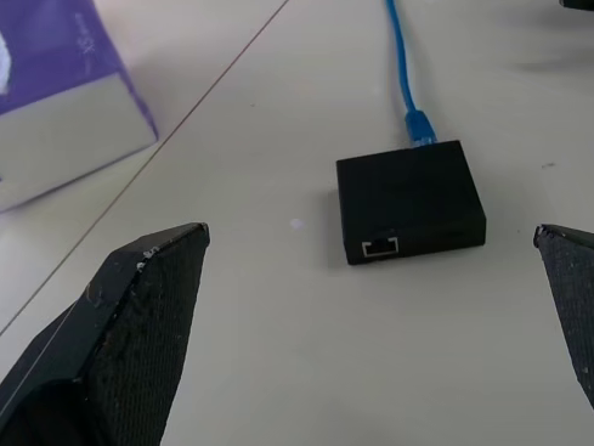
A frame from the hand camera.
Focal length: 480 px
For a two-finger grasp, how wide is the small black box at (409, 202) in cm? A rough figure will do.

5

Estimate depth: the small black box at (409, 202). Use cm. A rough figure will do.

19

